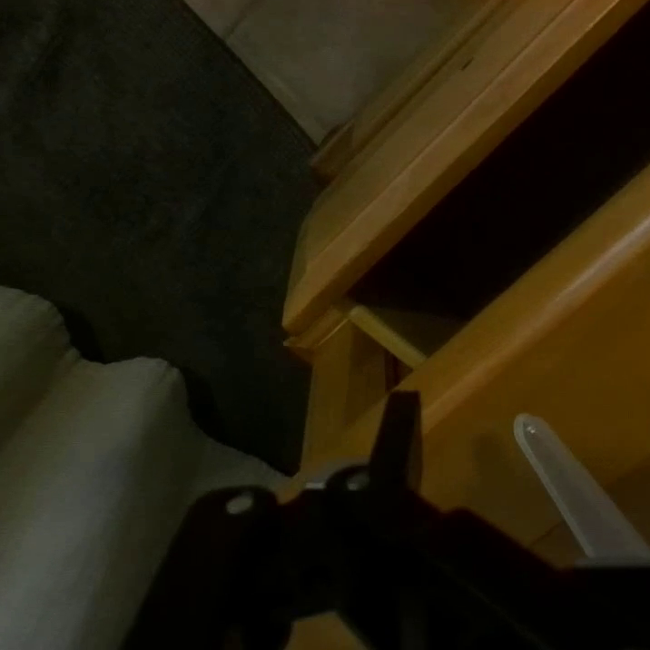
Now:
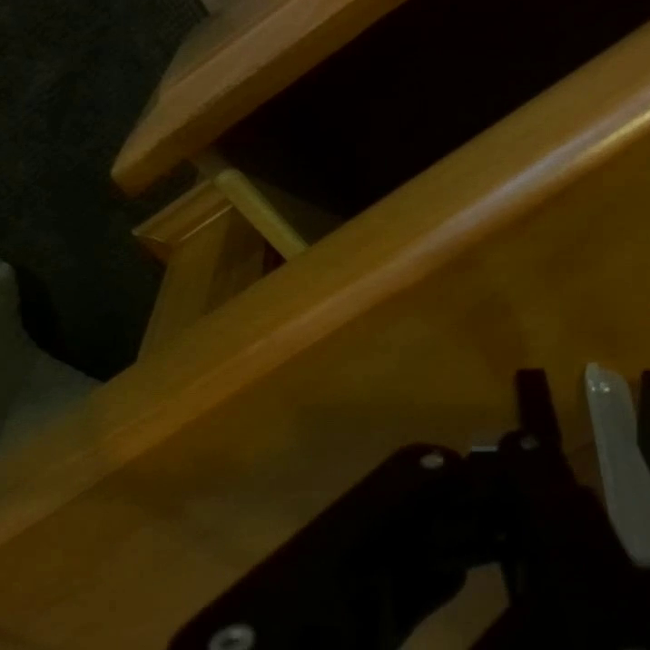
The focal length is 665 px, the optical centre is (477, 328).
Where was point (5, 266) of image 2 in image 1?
[175, 370]
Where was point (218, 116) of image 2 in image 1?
[347, 275]
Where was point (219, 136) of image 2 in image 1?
[349, 288]
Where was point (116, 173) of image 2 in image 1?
[285, 324]
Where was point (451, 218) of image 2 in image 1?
[503, 343]
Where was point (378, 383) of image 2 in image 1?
[473, 450]
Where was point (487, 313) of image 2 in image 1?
[535, 398]
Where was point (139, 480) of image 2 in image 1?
hidden
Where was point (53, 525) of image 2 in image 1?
hidden
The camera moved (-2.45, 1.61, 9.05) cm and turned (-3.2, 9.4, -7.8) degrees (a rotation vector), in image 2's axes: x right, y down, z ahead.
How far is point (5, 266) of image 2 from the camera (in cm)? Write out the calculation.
Same point in image 1: (175, 370)
Lens distortion: small
Corrected for the turn = (175, 370) rotated by (3.2, -9.4, 7.8) degrees = (31, 282)
Parallax in x = 31 - 5 = 26 px
Pixels from centre = 31 - 477 = -446 px
Depth = (focal length × move right - pixels from centre × move ahead) / parallax = (665 × (-2.45) - (-446) × 9.05) / 26 = (-1629.25 - (-4036.3)) / 26 = 2407.05 / 26 = 92.6 cm
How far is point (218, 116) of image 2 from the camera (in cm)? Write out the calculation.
Same point in image 1: (347, 275)
Lens distortion: small
Corrected for the turn = (347, 275) rotated by (3.2, -9.4, 7.8) degrees = (240, 208)
Parallax in y = 208 - 116 = 92 px
Pixels from centre = 208 - 328 = -120 px
Depth = (focal length × move down - pixels from centre × move ahead) / parallax = (665 × 1.61 - (-120) × 9.05) / 92 = (1070.65 - (-1086)) / 92 = 2156.65 / 92 = 23.4 cm
